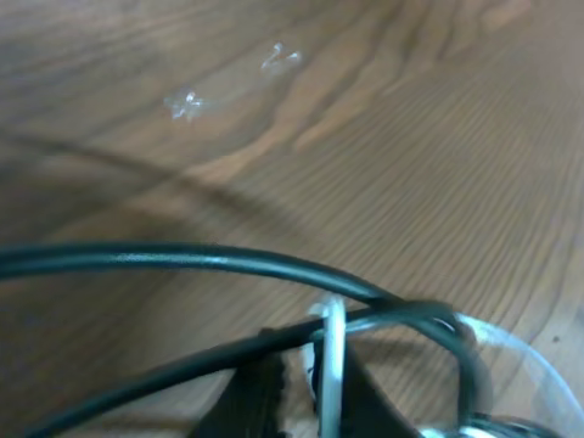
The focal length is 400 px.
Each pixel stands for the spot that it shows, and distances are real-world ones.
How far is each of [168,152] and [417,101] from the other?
0.521ft

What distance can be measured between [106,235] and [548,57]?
381mm

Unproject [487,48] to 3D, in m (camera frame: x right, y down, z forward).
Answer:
(0.151, -0.132, 0.301)

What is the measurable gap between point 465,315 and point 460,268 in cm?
2.6

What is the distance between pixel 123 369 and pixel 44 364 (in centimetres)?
2.4

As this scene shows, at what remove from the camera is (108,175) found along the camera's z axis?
15.4 centimetres

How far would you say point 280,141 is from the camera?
19.2cm

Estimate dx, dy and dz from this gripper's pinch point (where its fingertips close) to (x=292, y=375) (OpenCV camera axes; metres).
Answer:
(-0.001, 0.028, 0.060)

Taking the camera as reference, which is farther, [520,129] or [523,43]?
[523,43]

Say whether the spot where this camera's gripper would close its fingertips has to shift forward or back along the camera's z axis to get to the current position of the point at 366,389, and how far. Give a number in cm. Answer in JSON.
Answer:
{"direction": "back", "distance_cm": 2.7}

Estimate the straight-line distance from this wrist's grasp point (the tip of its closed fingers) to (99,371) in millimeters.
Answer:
77

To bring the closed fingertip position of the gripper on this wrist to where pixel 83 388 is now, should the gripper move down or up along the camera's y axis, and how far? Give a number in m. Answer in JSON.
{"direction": "down", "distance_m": 0.021}

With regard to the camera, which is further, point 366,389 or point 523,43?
point 523,43

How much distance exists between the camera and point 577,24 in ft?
1.277

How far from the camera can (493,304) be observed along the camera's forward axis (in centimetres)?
21.6

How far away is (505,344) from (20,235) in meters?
0.231

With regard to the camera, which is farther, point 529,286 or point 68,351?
point 529,286

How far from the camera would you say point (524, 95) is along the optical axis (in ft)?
0.989

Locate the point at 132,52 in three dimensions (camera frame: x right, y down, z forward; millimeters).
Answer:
(-70, -73, 175)

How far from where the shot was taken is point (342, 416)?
0.203 ft

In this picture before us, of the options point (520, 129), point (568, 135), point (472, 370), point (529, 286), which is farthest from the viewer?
point (568, 135)

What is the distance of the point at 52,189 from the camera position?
0.144 metres

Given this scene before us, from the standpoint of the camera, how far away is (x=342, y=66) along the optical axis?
0.227 m

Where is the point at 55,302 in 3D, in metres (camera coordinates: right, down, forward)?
(-0.079, 0.028, 0.133)

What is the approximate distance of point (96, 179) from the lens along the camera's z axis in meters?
0.151

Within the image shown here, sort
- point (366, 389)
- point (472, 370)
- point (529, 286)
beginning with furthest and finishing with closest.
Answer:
point (529, 286)
point (472, 370)
point (366, 389)

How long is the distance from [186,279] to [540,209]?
0.239 meters
